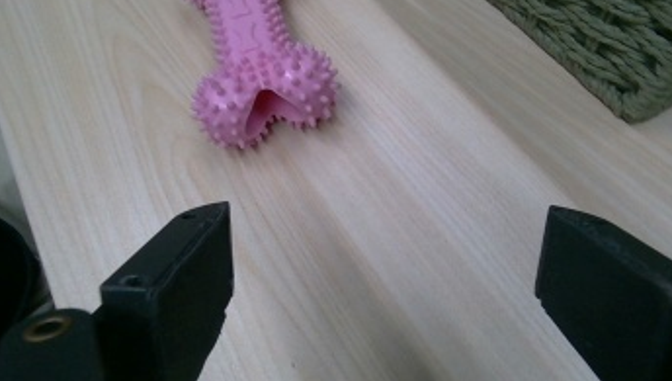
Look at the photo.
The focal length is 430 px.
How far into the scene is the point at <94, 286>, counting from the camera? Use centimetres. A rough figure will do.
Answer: 16 centimeters
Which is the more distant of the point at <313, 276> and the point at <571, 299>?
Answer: The point at <313, 276>
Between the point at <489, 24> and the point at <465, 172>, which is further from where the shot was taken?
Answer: The point at <489, 24>
